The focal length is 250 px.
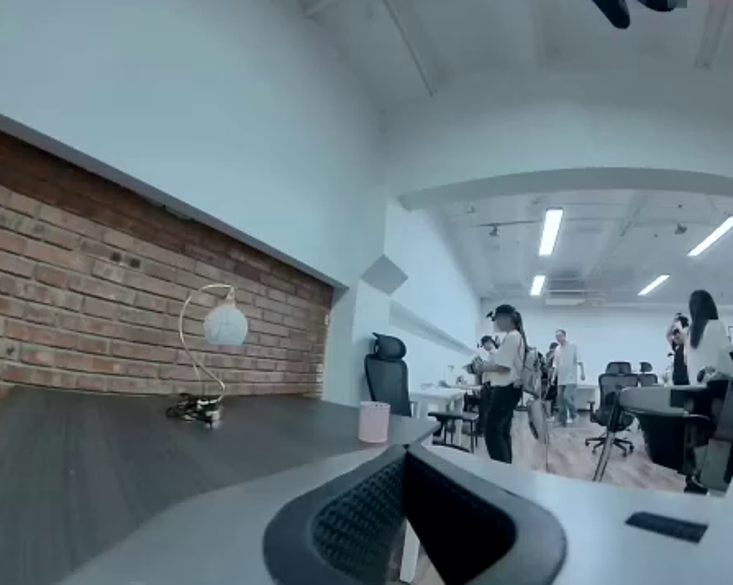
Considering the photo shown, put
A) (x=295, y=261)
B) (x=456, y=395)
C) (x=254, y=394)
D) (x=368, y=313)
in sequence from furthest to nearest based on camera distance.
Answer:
1. (x=456, y=395)
2. (x=368, y=313)
3. (x=295, y=261)
4. (x=254, y=394)

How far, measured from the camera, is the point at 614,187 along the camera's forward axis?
1.105 metres

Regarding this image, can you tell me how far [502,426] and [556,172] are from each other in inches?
79.04

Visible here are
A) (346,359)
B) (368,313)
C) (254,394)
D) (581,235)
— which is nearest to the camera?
(254,394)

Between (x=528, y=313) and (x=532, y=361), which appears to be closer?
(x=532, y=361)

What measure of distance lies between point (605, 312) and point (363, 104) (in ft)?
19.905

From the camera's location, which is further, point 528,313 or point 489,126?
point 528,313

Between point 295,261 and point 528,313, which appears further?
point 528,313

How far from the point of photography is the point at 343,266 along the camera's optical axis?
154.8 cm

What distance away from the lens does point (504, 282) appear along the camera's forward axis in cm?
499.6

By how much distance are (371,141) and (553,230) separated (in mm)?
2528

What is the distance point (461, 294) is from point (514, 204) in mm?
1823

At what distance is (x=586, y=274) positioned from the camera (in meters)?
4.052

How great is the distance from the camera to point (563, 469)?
162.2 cm

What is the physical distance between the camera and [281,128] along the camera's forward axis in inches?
45.85

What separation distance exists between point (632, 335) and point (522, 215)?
13.534 ft

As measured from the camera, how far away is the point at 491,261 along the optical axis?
4.372 metres

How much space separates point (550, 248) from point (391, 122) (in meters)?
2.824

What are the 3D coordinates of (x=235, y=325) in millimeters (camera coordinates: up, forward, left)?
(-93, 720, 400)

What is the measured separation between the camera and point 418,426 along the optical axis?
812 mm

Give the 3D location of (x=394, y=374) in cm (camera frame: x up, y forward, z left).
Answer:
(-53.6, 155.1, -17.6)

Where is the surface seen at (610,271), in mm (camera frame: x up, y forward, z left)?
(582, 3669, -4937)

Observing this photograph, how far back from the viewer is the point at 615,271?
3.606 metres
